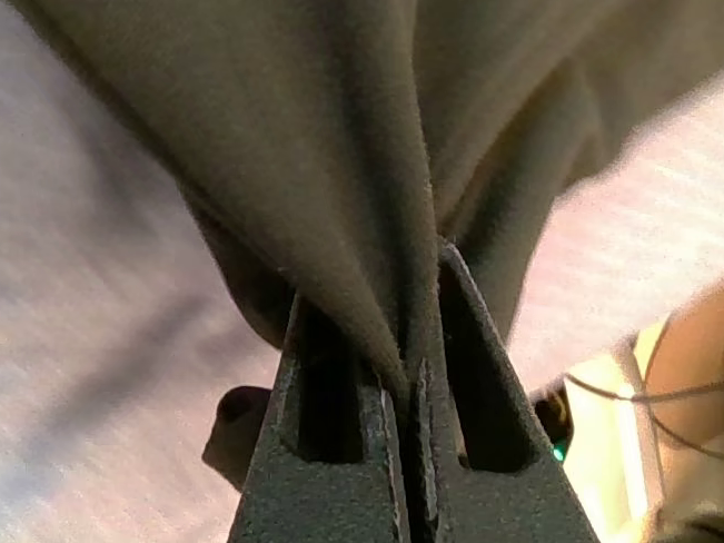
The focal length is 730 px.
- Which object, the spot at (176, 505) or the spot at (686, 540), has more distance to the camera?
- The spot at (686, 540) is further.
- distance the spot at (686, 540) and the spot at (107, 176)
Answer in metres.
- Around 0.426 m, point to point.
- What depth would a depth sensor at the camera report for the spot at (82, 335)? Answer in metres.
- Approximately 0.135 m.
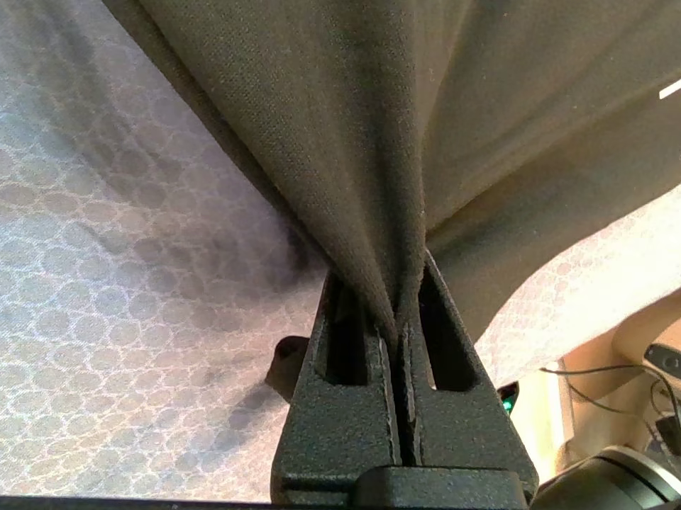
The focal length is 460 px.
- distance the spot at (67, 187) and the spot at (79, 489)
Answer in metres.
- Around 0.087 m, point to point.
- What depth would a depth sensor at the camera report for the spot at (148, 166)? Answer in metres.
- Approximately 0.108 m.
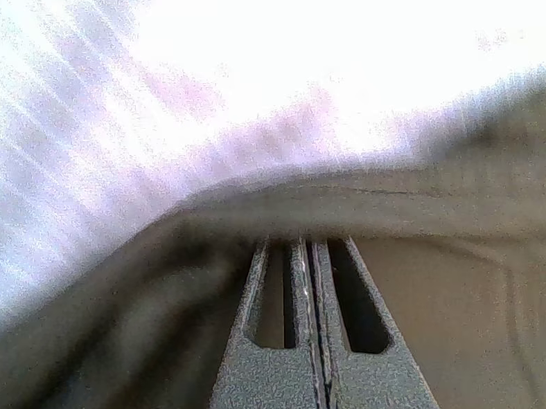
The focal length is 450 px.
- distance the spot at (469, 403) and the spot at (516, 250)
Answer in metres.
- Around 0.057 m, point to point.
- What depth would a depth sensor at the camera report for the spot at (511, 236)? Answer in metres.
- Approximately 0.164 m.
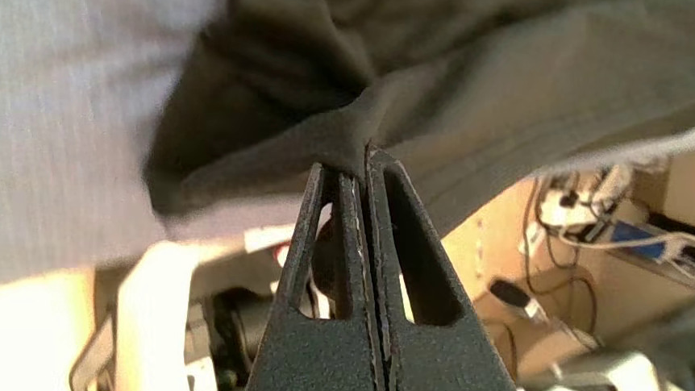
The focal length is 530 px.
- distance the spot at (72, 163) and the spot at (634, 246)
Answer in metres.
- Around 1.408 m, point to point.
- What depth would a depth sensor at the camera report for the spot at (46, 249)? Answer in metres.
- Approximately 0.259 m.
